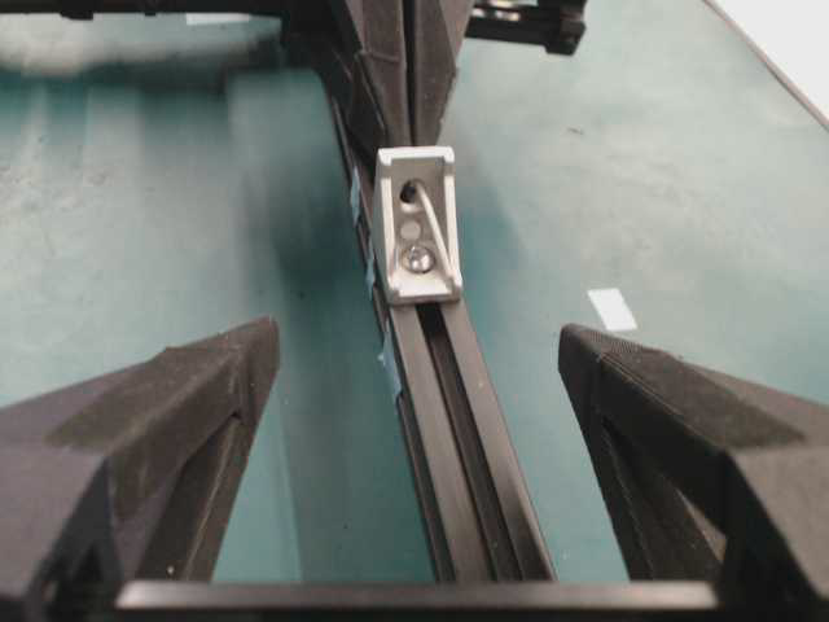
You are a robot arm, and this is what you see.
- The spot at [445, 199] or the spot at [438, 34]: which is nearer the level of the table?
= spot at [445, 199]
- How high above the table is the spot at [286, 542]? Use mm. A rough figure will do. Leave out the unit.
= 0
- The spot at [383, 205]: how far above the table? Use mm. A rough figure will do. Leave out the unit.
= 53
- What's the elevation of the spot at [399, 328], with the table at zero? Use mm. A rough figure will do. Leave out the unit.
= 36
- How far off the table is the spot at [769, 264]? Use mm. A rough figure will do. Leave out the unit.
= 0
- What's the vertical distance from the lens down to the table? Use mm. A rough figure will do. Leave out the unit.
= 185
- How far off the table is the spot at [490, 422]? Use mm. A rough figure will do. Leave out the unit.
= 37
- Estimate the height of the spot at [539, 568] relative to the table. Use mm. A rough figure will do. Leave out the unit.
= 38
